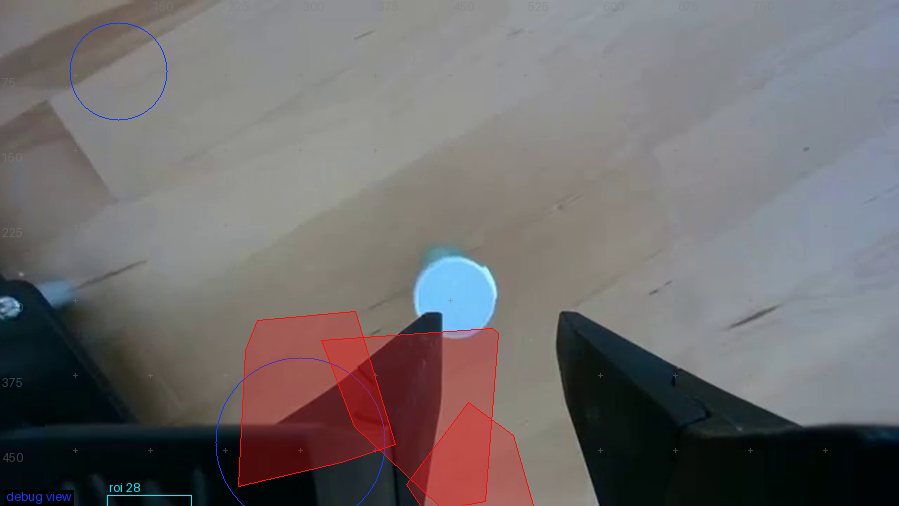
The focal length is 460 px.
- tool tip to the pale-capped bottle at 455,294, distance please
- From the end effector fingertips to the pale-capped bottle at 455,294 it is 1.6 in.
